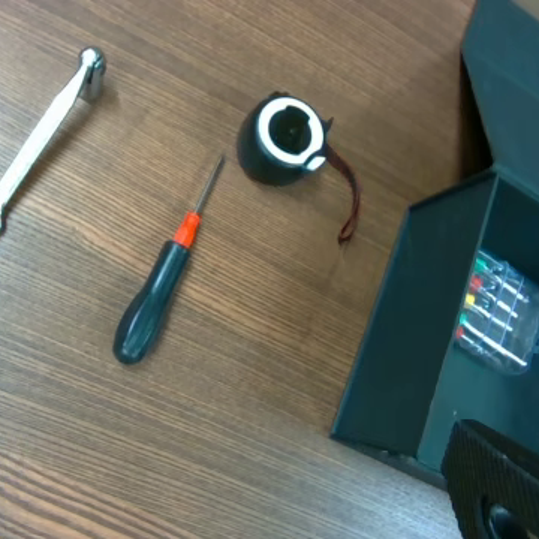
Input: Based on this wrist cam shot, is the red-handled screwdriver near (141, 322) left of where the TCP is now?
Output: Yes
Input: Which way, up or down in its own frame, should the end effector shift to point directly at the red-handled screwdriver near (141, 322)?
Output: Down
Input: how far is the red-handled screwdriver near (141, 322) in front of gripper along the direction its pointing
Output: 16.7 cm
